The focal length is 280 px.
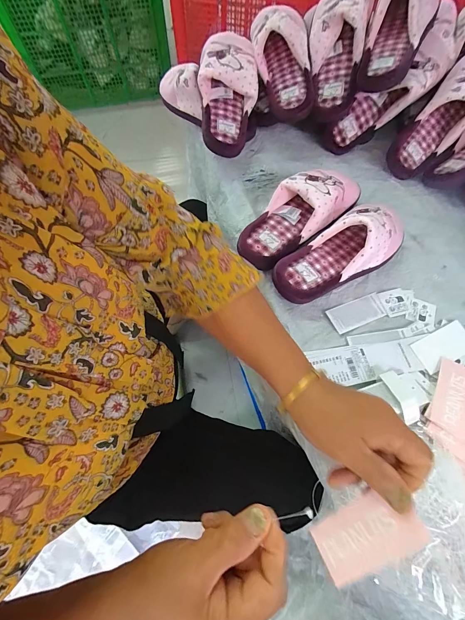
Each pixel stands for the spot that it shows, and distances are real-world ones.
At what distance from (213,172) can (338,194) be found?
23.4 cm

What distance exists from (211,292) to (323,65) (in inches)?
20.18

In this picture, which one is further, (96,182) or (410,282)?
(410,282)

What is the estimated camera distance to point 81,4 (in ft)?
3.362

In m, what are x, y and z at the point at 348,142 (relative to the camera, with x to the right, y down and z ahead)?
(0.221, -0.319, 0.539)

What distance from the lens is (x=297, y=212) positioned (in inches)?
17.30

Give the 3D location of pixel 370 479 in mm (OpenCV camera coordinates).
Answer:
(112, 137, 230)

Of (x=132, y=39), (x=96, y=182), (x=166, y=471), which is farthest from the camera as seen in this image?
(x=132, y=39)

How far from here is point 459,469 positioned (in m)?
0.306

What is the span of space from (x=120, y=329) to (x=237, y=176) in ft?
1.221

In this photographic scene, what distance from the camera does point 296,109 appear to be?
19.24 inches

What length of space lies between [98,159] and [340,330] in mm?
341

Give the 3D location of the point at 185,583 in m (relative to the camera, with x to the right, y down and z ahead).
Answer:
(-0.031, 0.182, 0.188)

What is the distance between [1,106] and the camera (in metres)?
0.158

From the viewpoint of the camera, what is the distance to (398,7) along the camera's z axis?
46.5cm

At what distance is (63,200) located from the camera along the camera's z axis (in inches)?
7.88

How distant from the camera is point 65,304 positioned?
20.8 centimetres

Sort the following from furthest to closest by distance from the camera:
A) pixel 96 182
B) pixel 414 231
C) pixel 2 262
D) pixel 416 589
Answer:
1. pixel 414 231
2. pixel 416 589
3. pixel 96 182
4. pixel 2 262

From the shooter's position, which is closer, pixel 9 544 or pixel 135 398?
pixel 9 544

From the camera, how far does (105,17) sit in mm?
1086

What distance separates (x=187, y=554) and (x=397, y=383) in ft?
0.948

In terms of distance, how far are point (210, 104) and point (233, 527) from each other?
0.588 meters

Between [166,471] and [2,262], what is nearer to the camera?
[2,262]
